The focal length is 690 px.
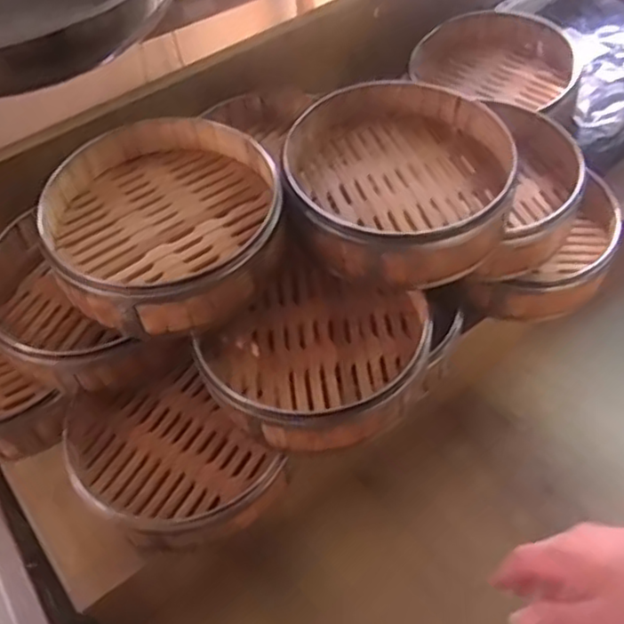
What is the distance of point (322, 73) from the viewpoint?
1.032 meters

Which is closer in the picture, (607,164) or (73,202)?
(73,202)

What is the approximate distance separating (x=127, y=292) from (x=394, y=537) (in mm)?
438

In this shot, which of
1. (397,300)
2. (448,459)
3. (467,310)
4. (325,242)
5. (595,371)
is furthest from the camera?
(595,371)

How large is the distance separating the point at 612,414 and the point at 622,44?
572 millimetres

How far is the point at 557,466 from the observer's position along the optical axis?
903 millimetres

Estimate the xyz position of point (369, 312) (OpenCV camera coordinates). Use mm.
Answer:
(55, 0, 657)

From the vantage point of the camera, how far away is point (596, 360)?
0.978 metres

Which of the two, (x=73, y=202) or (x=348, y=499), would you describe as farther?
(x=348, y=499)

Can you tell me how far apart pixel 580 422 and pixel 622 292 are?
223 millimetres

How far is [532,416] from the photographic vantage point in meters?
0.934

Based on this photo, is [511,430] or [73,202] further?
[511,430]

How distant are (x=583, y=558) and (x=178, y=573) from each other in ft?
1.442

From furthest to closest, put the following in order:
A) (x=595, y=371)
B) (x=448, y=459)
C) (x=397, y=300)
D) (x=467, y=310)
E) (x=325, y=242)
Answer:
(x=595, y=371)
(x=448, y=459)
(x=467, y=310)
(x=397, y=300)
(x=325, y=242)

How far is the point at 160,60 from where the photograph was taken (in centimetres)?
145.7

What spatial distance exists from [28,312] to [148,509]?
0.230 meters

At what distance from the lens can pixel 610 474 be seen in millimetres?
902

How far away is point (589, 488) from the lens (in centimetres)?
89.0

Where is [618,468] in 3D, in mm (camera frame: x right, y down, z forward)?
(401, 204, 906)

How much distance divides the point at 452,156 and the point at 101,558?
508 mm

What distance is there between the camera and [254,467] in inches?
25.50

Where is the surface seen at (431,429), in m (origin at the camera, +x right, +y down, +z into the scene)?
(0.155, 0.152, 0.895)

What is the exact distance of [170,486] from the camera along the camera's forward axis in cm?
63.1
